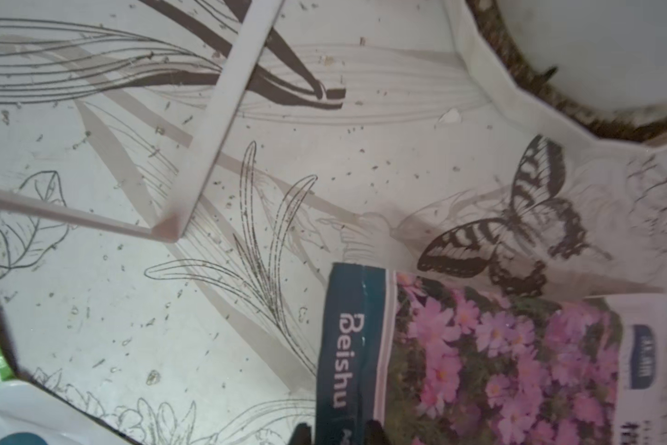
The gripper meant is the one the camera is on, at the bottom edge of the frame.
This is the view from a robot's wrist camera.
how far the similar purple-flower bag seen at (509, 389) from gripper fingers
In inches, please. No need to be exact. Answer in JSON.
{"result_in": 3}

